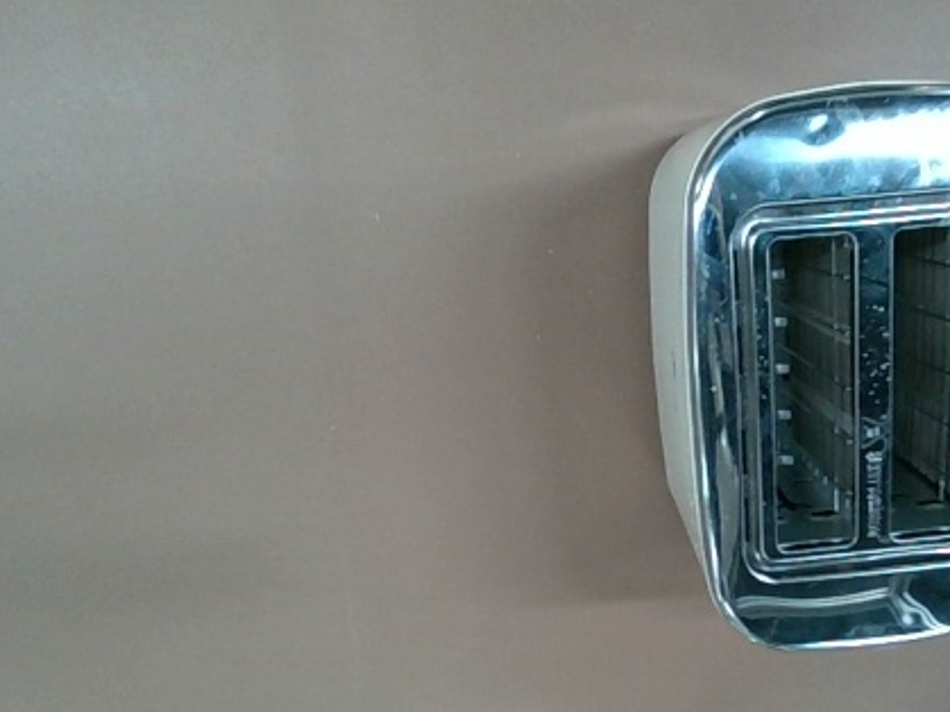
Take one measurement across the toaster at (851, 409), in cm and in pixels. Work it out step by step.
True span ≈ 24.7 cm
Edge pixels: (842, 87), (858, 643)
Span in the image = √((858 - 842)² + (643 - 87)²) = 556 px
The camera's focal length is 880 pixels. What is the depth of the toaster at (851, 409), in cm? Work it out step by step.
Distance from the camera = focal length · true span / span in the image = 880 · 24.7 / 556 = 39.1 cm
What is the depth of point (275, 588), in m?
0.57
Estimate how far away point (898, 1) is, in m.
0.50
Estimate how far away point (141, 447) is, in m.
0.54
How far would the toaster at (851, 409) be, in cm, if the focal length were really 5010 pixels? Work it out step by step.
Distance from the camera = focal length · true span / span in the image = 5010 · 24.7 / 556 = 222.6 cm
